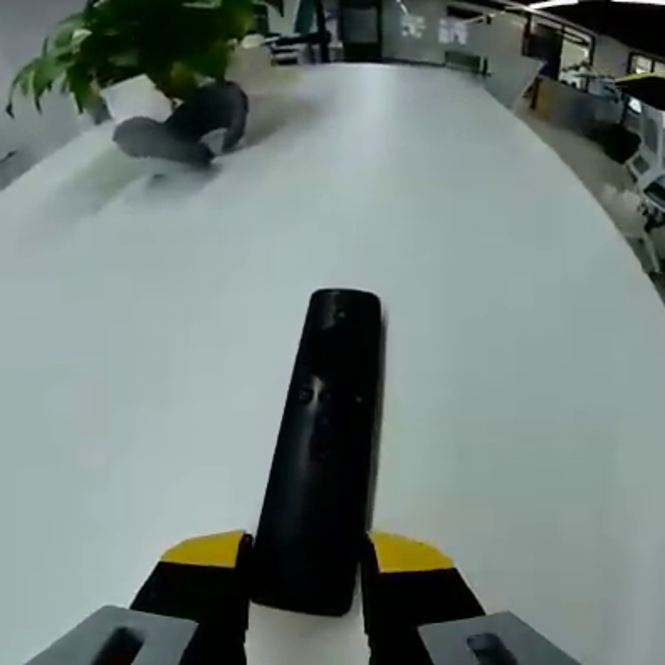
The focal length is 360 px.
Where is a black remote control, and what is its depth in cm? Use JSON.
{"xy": [323, 445], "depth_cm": 12.1}
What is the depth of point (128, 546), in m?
0.119
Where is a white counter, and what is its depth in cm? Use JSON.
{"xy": [57, 429], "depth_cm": 15.5}
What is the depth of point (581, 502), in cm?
11.1
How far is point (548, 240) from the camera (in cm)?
22.0
